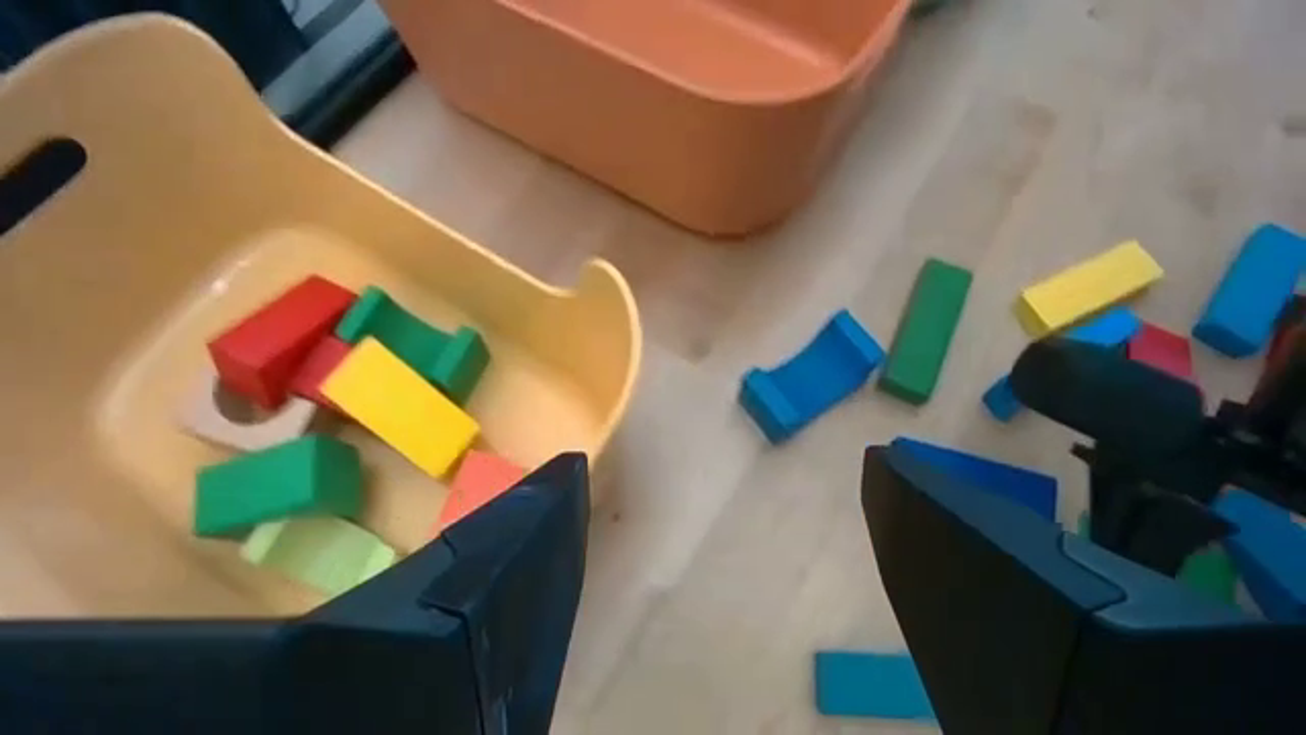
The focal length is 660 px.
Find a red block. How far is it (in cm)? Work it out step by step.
Position in the image: (260, 350)
Edge pixels: (233, 391), (312, 277)
Size in pixels = √((312 − 233)² + (391 − 277)²) = 139 px
True size ≈ 6.3 cm
Depth = focal length × true size / size in pixels = 660 × 6.3 / 139 = 29.9 cm
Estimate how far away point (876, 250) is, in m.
0.352
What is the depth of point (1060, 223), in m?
0.357
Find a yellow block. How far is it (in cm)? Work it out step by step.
Position in the image: (374, 386)
Edge pixels: (343, 361), (458, 456)
Size in pixels = √((458 − 343)² + (456 − 361)²) = 149 px
True size ≈ 6.1 cm
Depth = focal length × true size / size in pixels = 660 × 6.1 / 149 = 27.0 cm
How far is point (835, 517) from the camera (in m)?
0.299
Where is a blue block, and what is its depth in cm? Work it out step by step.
Position in the image: (796, 390)
Edge pixels: (752, 416), (869, 333)
Size in pixels = √((869 − 752)² + (416 − 333)²) = 143 px
True size ≈ 6.5 cm
Depth = focal length × true size / size in pixels = 660 × 6.5 / 143 = 30.0 cm
